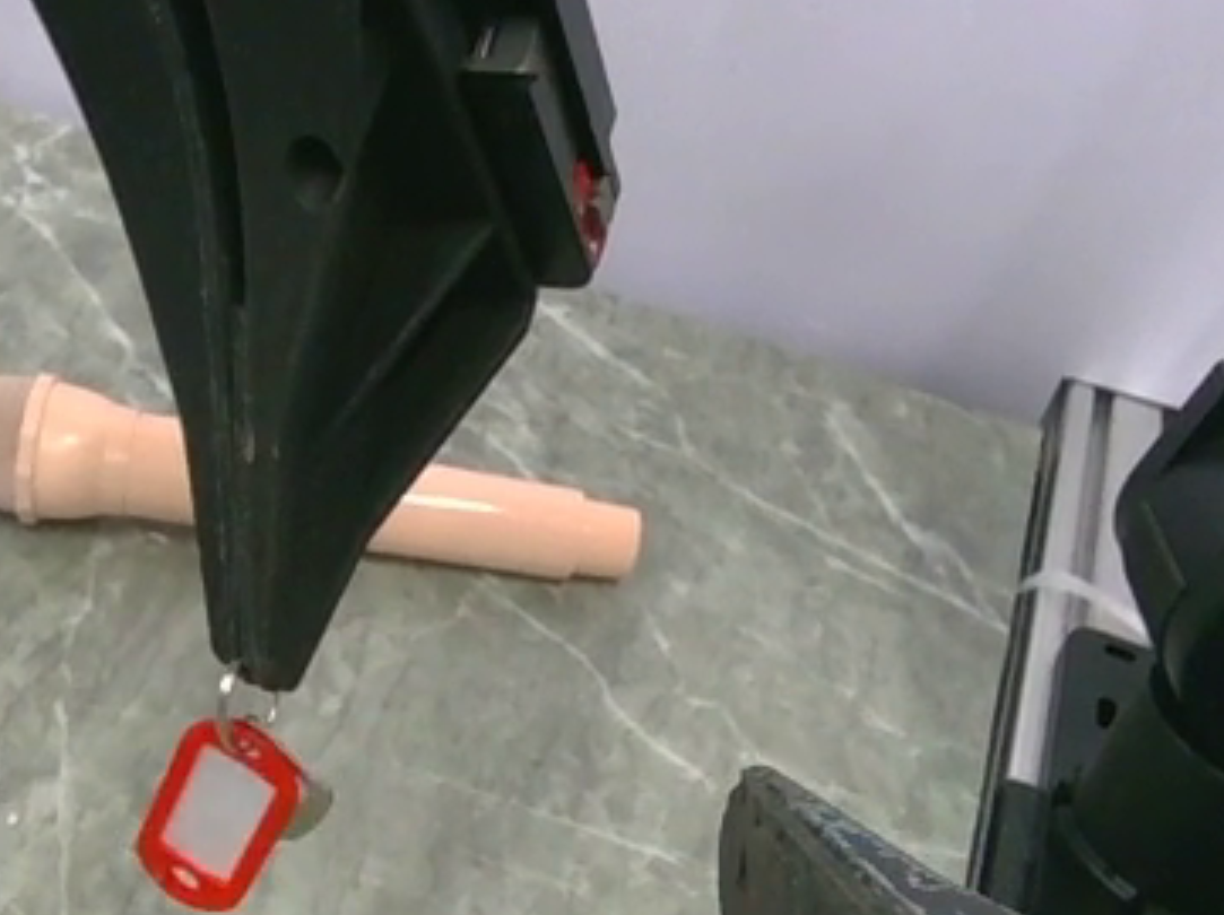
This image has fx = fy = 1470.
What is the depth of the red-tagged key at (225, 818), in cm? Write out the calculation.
Actual size ≈ 2.2 cm
Opposite edges: (161, 783), (274, 845)
Size in the image = sqrt((274 - 161)^2 + (845 - 783)^2) = 129 px
Depth = focal length * actual size / size in the image = 1470 * 2.2 / 129 = 25.1 cm
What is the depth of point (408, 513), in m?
0.488
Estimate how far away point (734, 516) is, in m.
0.550
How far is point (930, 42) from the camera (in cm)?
59.2
